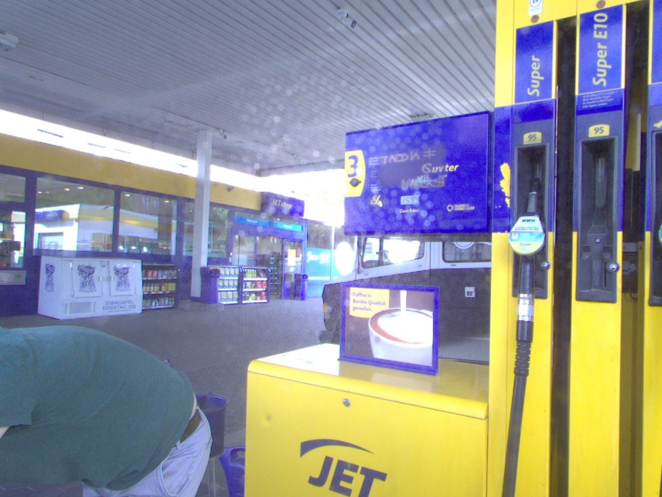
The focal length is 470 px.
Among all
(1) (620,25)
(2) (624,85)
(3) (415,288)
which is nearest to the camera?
(1) (620,25)

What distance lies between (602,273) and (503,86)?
51 centimetres

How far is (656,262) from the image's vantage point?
1.07 m

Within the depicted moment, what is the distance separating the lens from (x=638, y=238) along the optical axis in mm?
992

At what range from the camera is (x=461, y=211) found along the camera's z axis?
1223 mm

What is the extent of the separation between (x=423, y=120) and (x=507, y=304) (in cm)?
414

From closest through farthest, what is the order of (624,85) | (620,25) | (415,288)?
(620,25), (624,85), (415,288)

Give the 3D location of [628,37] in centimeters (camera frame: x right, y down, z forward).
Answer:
(80, -53, 122)

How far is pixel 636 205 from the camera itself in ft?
4.05

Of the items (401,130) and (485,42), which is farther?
(401,130)

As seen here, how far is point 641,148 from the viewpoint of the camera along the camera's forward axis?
1.02 m

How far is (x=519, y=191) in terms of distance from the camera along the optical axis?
4.49 feet

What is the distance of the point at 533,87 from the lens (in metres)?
1.14

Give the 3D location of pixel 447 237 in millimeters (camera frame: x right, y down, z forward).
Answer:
(385, -33, 1474)

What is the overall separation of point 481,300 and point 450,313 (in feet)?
1.25

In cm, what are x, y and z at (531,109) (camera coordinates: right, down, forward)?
(49, -32, 112)

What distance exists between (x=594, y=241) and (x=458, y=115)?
468mm

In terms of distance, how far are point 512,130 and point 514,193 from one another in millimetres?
295

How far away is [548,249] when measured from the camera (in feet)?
3.77

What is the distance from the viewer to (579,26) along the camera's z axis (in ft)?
3.62

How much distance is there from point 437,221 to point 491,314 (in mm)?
4272

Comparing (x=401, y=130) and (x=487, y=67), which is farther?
(x=401, y=130)
